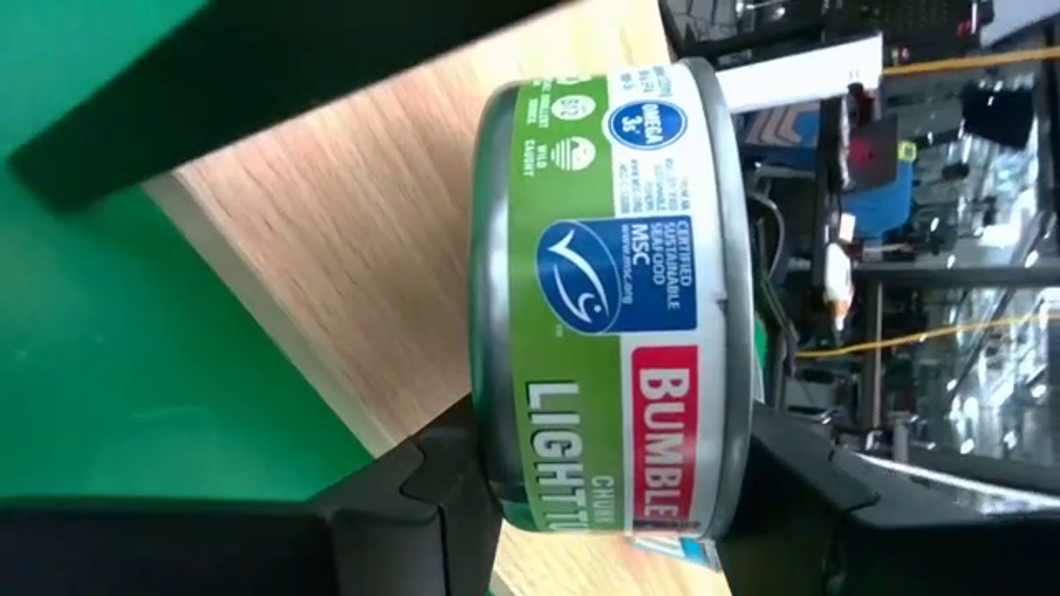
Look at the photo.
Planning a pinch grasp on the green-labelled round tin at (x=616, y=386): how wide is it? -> 1.4 inches
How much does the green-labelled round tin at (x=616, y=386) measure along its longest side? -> 2.8 inches
